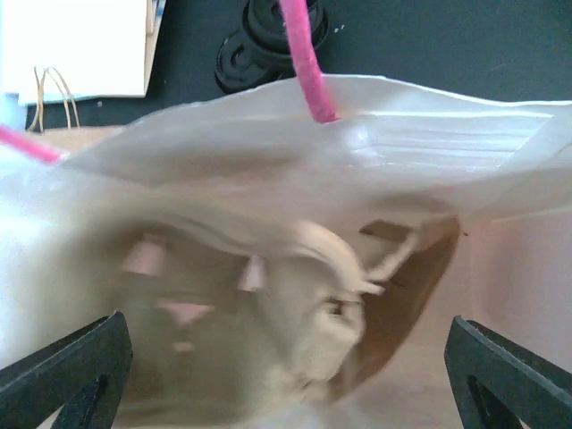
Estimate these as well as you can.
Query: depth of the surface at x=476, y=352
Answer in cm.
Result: 8.0 centimeters
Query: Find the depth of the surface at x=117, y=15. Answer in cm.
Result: 42.2 centimeters
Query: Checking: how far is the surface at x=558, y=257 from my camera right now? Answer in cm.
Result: 26.9 centimeters
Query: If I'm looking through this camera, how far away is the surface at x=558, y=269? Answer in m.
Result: 0.269 meters
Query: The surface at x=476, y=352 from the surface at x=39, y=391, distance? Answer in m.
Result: 0.090 meters
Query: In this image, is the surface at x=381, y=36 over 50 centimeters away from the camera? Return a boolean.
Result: false
